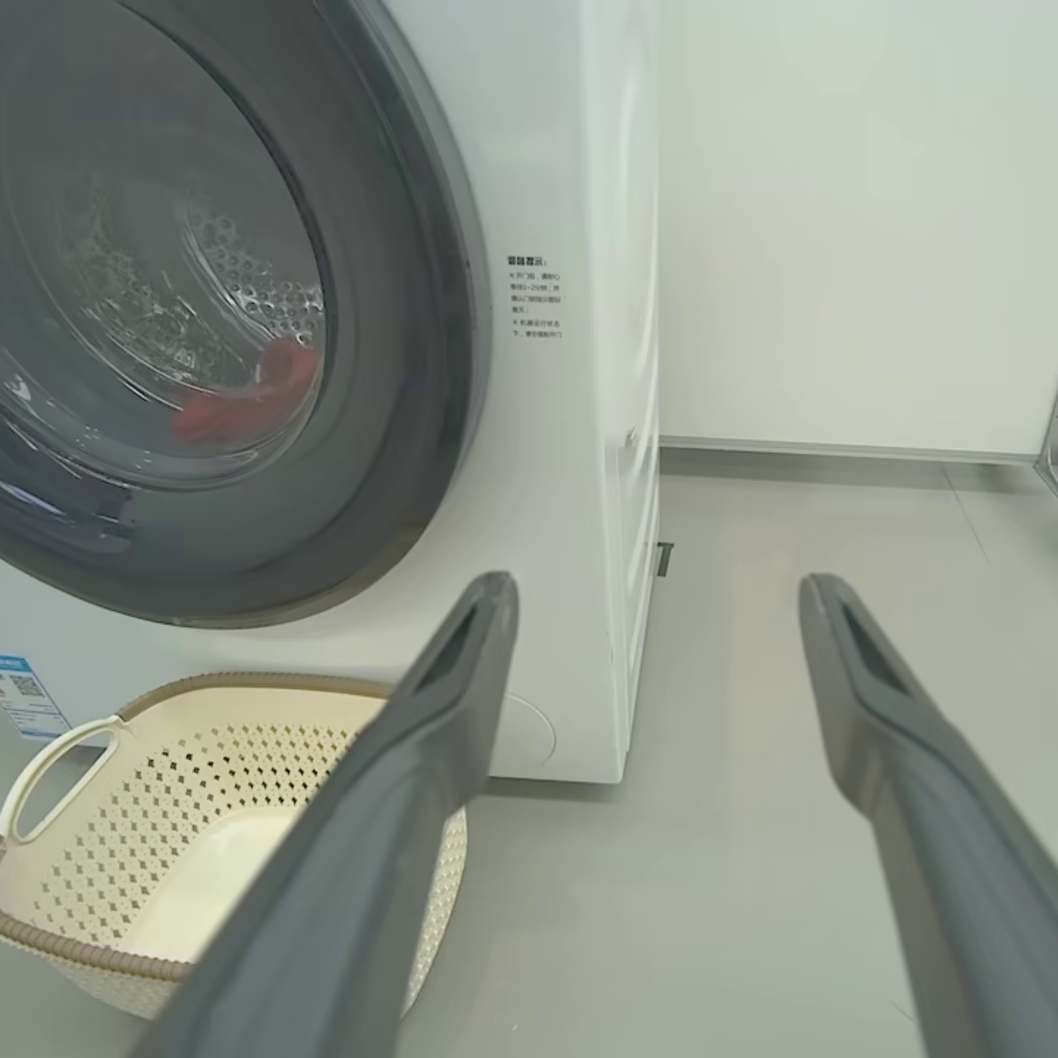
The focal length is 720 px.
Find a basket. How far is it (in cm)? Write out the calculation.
Location: (105, 891)
Opposite edges: (44, 956), (249, 673)
Span in pixels = sqrt((249 - 44)^2 + (956 - 673)^2) = 349 px
Actual span ≈ 23.0 cm
Distance = focal length * actual span / span in pixels = 720 * 23.0 / 349 = 47.4 cm
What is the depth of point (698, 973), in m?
0.519
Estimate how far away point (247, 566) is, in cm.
48.2
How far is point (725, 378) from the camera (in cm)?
104.8
